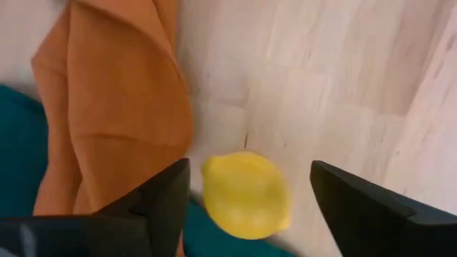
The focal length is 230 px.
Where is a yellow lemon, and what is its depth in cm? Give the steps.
Position in the image: (246, 198)
Opposite edges: (245, 151), (248, 238)
Size in pixels = sqrt((248 - 245)**2 + (238 - 151)**2) = 87 px
Actual size ~ 4.4 cm
Depth = focal length * actual size / size in pixels = 230 * 4.4 / 87 = 11.6 cm
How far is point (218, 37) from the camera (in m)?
0.143
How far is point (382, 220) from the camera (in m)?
0.066
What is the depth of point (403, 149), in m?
0.139
